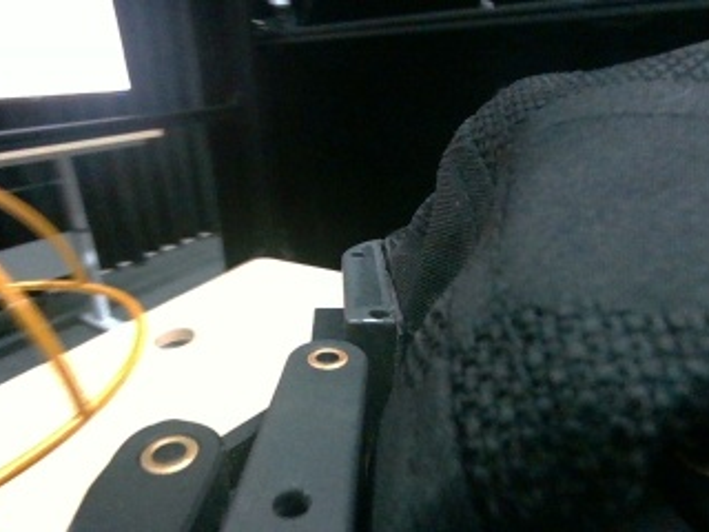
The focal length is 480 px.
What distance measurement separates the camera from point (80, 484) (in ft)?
1.152

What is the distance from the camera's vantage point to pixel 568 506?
5.2 centimetres

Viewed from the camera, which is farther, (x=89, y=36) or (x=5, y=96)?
(x=89, y=36)

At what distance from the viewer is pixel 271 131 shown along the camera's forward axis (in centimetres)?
148.6

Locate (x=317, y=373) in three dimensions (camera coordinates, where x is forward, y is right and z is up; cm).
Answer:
(7.6, -0.6, -1.7)

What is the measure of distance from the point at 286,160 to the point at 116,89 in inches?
20.87

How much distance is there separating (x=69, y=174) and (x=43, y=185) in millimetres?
167

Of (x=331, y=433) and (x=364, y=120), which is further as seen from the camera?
(x=364, y=120)

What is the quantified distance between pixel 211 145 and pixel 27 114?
672 mm

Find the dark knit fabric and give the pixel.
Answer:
[601,309]

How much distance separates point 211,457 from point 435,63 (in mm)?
1150

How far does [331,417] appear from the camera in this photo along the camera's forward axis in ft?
0.221

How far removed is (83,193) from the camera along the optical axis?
211.9 centimetres

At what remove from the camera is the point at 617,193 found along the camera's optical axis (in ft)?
0.210

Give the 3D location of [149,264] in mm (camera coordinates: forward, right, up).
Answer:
(2484, -1075, 6)

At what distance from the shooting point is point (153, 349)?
1.740ft

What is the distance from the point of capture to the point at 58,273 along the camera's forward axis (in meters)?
1.694
